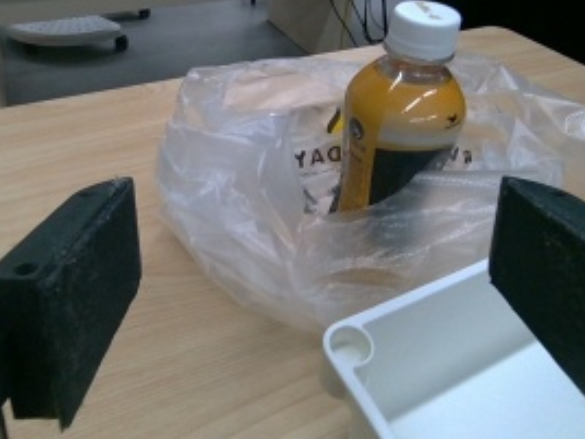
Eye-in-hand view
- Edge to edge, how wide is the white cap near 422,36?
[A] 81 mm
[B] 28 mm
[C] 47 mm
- [B] 28 mm
